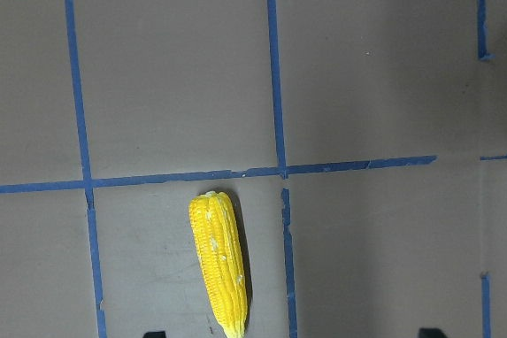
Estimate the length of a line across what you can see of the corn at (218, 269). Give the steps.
Actual size ~ 4.7 cm
Endpoints: (202, 273), (242, 264)
Apparent size = sqrt((242 - 202)**2 + (273 - 264)**2) = 41 px
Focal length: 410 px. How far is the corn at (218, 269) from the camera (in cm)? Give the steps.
Depth = focal length * actual size / apparent size = 410 * 4.7 / 41 = 47.0 cm
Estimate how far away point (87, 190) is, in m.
0.506
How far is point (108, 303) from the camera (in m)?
0.518
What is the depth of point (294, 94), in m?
0.491
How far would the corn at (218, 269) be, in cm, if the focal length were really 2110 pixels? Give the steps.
Depth = focal length * actual size / apparent size = 2110 * 4.7 / 41 = 241.9 cm
